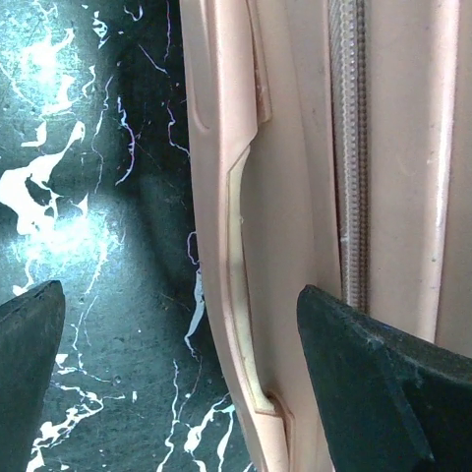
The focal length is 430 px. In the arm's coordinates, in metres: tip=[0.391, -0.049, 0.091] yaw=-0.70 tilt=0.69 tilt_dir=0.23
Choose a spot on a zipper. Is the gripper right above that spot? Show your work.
Zipper: pixel (348, 76)
Spot straight below the gripper: (114, 231)
Gap right in the image ≈ 0.029 m
Gap up in the image ≈ 0.071 m
Image right, in the arm's axes = (cos(yaw), sin(yaw)) = (cos(-0.70), sin(-0.70)) = (0.765, -0.644)
Image up, in the arm's axes = (-sin(yaw), cos(yaw)) = (0.644, 0.765)
Move = gap right * image right + gap up * image up = 0.029 * (0.765, -0.644) + 0.071 * (0.644, 0.765) = (0.068, 0.036) m
Goal = tip + move = (0.391, -0.049) + (0.068, 0.036) = (0.459, -0.013) m
Length of the move = sqrt(0.068^2 + 0.036^2) = 0.077 m
Lined up (within 0.02 m)? 0.077 >= 0.02, so no
